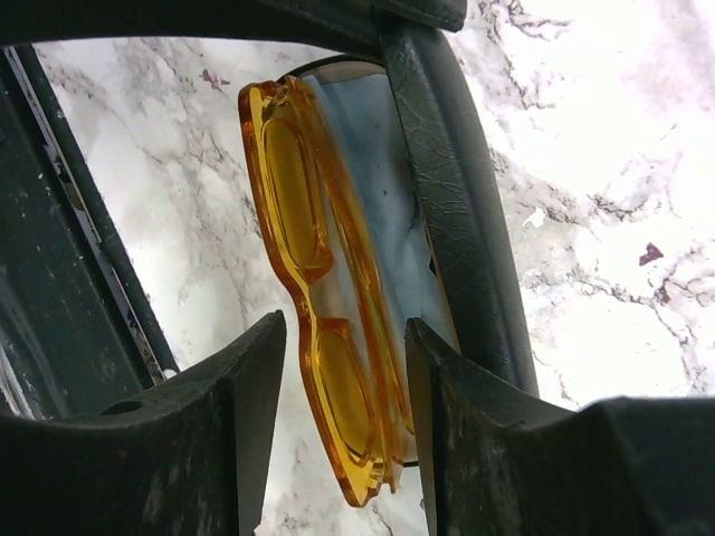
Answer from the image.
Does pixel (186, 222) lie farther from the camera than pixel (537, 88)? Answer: Yes.
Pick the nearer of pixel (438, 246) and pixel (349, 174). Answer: Pixel (438, 246).
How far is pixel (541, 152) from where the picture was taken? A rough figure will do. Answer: 176 millimeters.
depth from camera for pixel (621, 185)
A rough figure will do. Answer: 172 millimeters.
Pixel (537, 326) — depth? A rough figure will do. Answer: 180 millimeters.
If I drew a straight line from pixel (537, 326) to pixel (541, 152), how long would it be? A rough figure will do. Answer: 71 millimeters.
